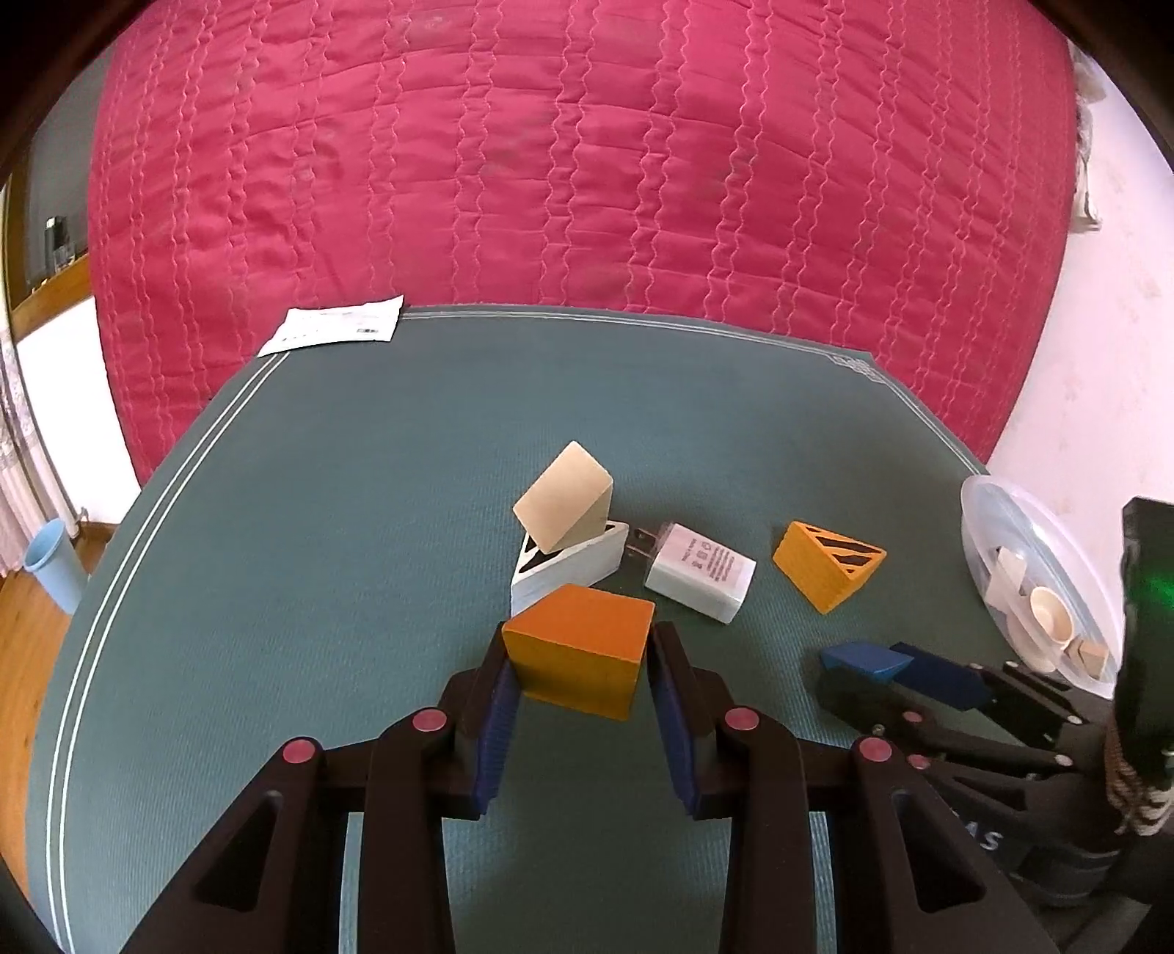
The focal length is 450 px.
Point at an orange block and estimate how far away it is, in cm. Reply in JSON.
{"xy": [582, 652], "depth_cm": 9.7}
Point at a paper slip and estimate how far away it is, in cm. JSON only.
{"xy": [338, 331], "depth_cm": 37.4}
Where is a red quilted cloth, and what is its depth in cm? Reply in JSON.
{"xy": [588, 147], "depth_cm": 36.6}
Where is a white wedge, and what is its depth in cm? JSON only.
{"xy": [569, 566], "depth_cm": 17.8}
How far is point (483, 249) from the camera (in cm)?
42.8
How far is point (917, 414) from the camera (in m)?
0.431
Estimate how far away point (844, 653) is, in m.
0.176
